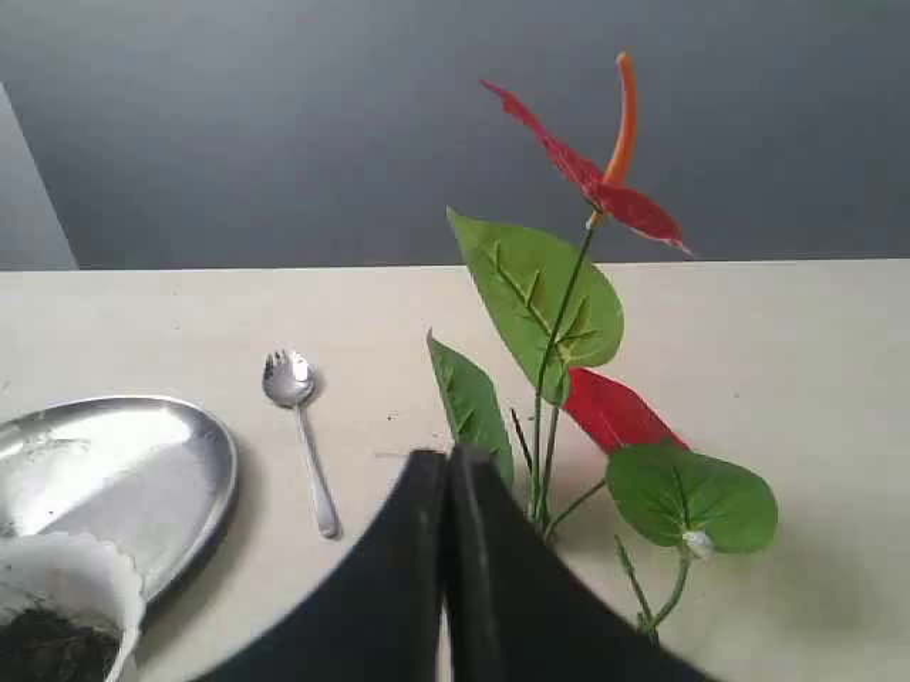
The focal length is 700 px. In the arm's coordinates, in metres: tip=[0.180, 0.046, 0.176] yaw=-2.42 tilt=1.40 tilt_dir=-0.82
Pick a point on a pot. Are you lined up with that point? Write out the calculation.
Pot: pixel (64, 583)
Where the gripper would land if lowered straight down: below the picture
Error right in the picture ≈ -0.175 m
Error up in the picture ≈ 0.106 m
Picture right, in the arm's axes = (cos(yaw), sin(yaw)) = (cos(-2.42), sin(-2.42)) = (-0.751, -0.661)
Picture up, in the arm's axes = (-sin(yaw), cos(yaw)) = (0.661, -0.751)
Move = error right * picture right + error up * picture up = -0.175 * (-0.751, -0.661) + 0.106 * (0.661, -0.751) = (0.201, 0.036) m
New position = tip + move = (0.180, 0.046) + (0.201, 0.036) = (0.381, 0.082) m
Length of the move = sqrt(0.201^2 + 0.036^2) = 0.204 m
Lined up (within 0.02 m)? 0.204 >= 0.02, so no
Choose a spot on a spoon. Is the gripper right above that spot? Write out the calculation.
Spoon: pixel (302, 435)
Where the gripper would land if lowered straight down: below the picture
Error right in the picture ≈ -0.129 m
Error up in the picture ≈ 0.285 m
Picture right, in the arm's axes = (cos(yaw), sin(yaw)) = (cos(-2.42), sin(-2.42)) = (-0.751, -0.661)
Picture up, in the arm's axes = (-sin(yaw), cos(yaw)) = (0.661, -0.751)
Move = error right * picture right + error up * picture up = -0.129 * (-0.751, -0.661) + 0.285 * (0.661, -0.751) = (0.285, -0.129) m
New position = tip + move = (0.180, 0.046) + (0.285, -0.129) = (0.465, -0.083) m
Length of the move = sqrt(0.285^2 + (-0.129)^2) = 0.313 m
Lined up (within 0.02 m)? 0.313 >= 0.02, so no
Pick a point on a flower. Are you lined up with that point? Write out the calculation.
Flower: pixel (569, 328)
Where the gripper would land if lowered straight down: below the picture
Error right in the picture ≈ 0.046 m
Error up in the picture ≈ 0.191 m
Picture right, in the arm's axes = (cos(yaw), sin(yaw)) = (cos(-2.42), sin(-2.42)) = (-0.751, -0.661)
Picture up, in the arm's axes = (-sin(yaw), cos(yaw)) = (0.661, -0.751)
Move = error right * picture right + error up * picture up = 0.046 * (-0.751, -0.661) + 0.191 * (0.661, -0.751) = (0.092, -0.174) m
New position = tip + move = (0.180, 0.046) + (0.092, -0.174) = (0.272, -0.128) m
Length of the move = sqrt(0.092^2 + (-0.174)^2) = 0.197 m
Lined up (within 0.02 m)? 0.197 >= 0.02, so no
